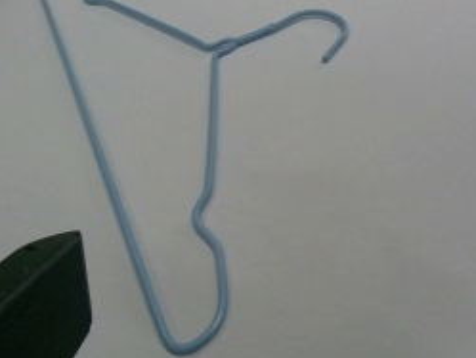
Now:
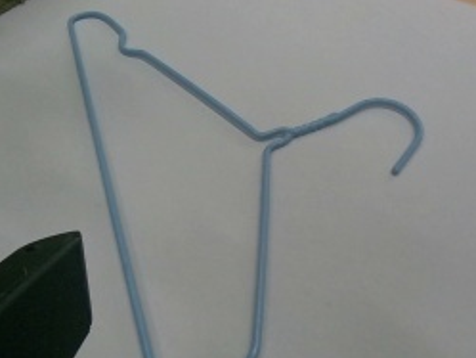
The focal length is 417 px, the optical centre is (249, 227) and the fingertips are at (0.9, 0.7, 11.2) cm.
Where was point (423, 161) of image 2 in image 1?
[350, 51]
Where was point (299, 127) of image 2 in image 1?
[242, 36]
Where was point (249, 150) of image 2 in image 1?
[199, 60]
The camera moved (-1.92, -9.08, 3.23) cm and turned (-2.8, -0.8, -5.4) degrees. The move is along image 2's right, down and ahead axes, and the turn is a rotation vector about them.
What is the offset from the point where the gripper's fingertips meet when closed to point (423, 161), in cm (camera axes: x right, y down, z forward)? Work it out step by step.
In image 1: (350, 51)
Lens distortion: small
Without the rotation = (350, 51) rotated by (2.8, 0.8, 5.4) degrees = (376, 37)
Shift in y = 37 - 161 = -124 px
Pixels from centre = 37 - 227 = -190 px
Depth = (focal length * move down - pixels from centre * move ahead) / shift = (417 * (-9.08) - (-190) * 3.23) / (-124) = (-3786.36 - (-613.7)) / (-124) = -3172.66 / (-124) = 25.6 cm
Right of the camera = (x - centre x) * depth / focal length = (423 - 249) * 25.6 / 417 = 10.7 cm
Down from the camera = (y - centre y) * depth / focal length = (161 - 227) * 25.6 / 417 = -4.1 cm
Offset = (right, down, depth) - fingertips = (10.7, -4.1, 25.6) - (0.9, 0.7, 11.2) = (9.8, -4.8, 14.4) cm
Is that point where the fingertips would close? no
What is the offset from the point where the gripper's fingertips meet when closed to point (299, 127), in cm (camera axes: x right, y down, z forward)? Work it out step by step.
In image 1: (242, 36)
Lens distortion: small
Without the rotation = (242, 36) rotated by (2.8, 0.8, 5.4) degrees = (267, 11)
Shift in y = 11 - 127 = -116 px
Pixels from centre = 11 - 227 = -216 px
Depth = (focal length * move down - pixels from centre * move ahead) / shift = (417 * (-9.08) - (-216) * 3.23) / (-116) = (-3786.36 - (-697.68)) / (-116) = -3088.68 / (-116) = 26.6 cm
Right of the camera = (x - centre x) * depth / focal length = (299 - 249) * 26.6 / 417 = 3.2 cm
Down from the camera = (y - centre y) * depth / focal length = (127 - 227) * 26.6 / 417 = -6.4 cm
Offset = (right, down, depth) - fingertips = (3.2, -6.4, 26.6) - (0.9, 0.7, 11.2) = (2.3, -7.1, 15.4) cm
Is that point where the fingertips would close? no
